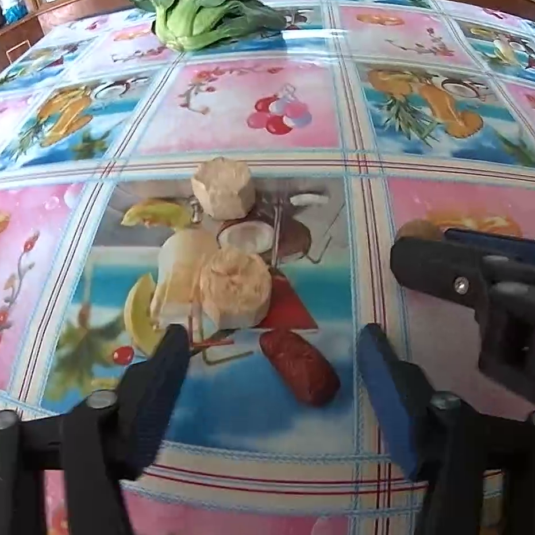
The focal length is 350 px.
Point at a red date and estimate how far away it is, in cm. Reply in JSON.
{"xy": [300, 366], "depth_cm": 11.4}
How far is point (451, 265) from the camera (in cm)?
9.3
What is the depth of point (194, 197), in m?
0.169
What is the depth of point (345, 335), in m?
0.124
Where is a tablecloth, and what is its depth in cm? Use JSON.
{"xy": [476, 141], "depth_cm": 18.9}
